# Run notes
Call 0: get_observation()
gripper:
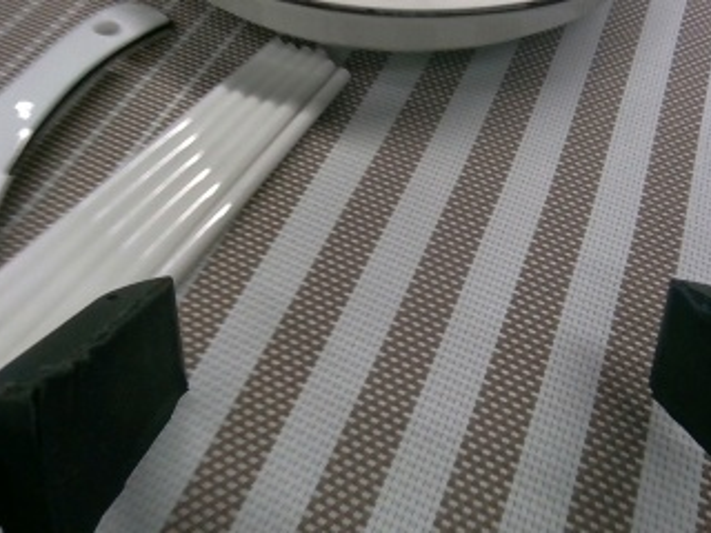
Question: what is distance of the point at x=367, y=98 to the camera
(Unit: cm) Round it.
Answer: approx. 14 centimetres

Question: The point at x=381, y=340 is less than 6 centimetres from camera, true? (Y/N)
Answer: N

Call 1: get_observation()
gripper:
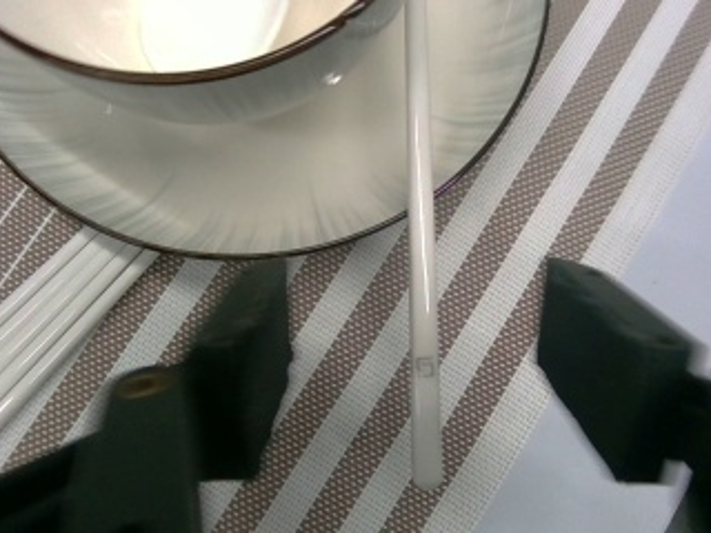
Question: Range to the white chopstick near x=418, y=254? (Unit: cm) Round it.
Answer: approx. 10 centimetres

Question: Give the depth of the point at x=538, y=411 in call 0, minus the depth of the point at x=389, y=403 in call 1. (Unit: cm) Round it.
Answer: -6 centimetres

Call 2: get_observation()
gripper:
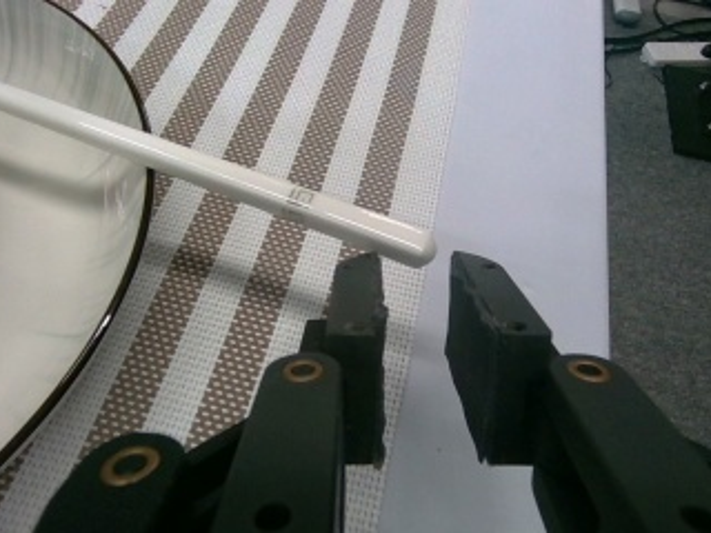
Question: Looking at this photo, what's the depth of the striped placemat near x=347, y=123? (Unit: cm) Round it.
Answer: approx. 17 centimetres

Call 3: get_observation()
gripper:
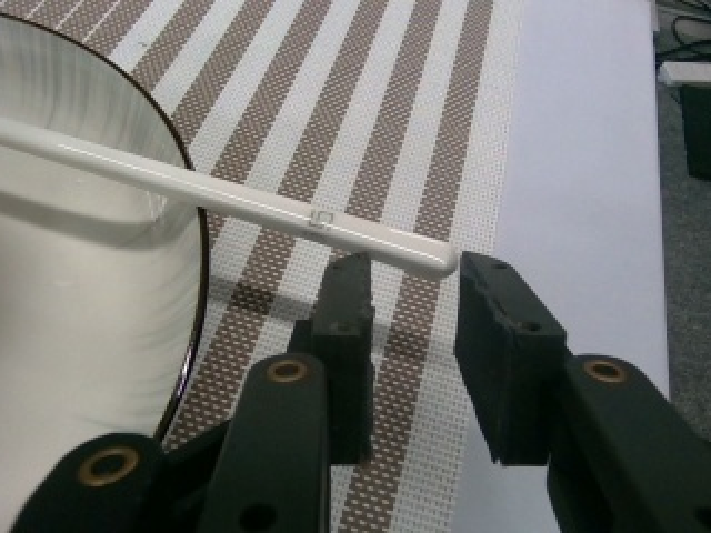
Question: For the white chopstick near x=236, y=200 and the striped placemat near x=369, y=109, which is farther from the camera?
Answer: the striped placemat

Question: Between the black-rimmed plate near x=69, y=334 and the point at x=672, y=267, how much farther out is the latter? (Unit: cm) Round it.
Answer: approx. 80 centimetres

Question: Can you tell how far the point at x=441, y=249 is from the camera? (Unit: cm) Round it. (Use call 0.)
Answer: approx. 12 centimetres

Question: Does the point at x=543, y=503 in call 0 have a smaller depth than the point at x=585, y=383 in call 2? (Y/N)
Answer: N

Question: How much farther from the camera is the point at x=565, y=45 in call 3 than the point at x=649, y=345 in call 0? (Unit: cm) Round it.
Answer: 10 centimetres

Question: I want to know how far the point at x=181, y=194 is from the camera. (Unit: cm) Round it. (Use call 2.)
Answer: approx. 15 centimetres

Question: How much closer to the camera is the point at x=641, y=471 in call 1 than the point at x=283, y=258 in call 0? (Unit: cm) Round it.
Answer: 4 centimetres

